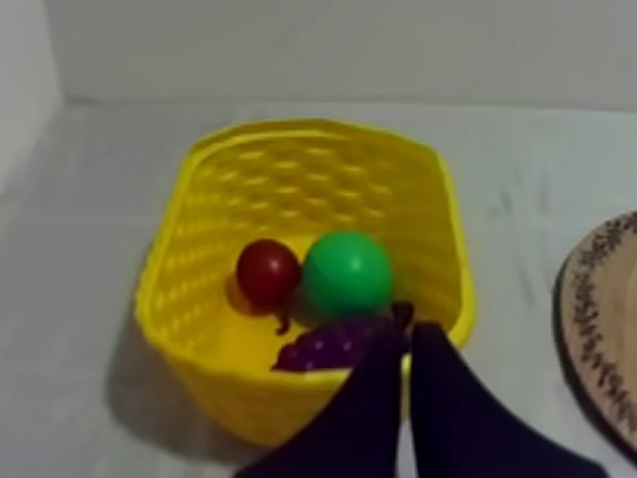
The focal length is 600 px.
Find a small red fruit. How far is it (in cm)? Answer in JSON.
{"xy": [268, 262], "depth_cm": 42.2}
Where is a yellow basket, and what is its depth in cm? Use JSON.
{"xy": [286, 180], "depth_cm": 47.4}
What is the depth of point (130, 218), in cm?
51.5
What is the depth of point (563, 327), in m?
0.437
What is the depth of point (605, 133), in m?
0.683
